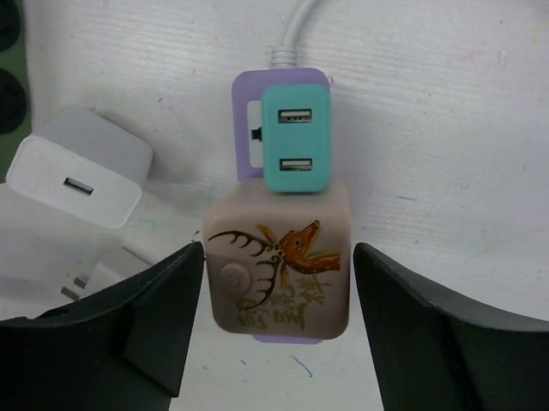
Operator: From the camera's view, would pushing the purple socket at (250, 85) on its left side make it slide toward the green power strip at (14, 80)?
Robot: no
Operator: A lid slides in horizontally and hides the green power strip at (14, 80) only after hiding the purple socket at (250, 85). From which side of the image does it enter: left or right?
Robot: right
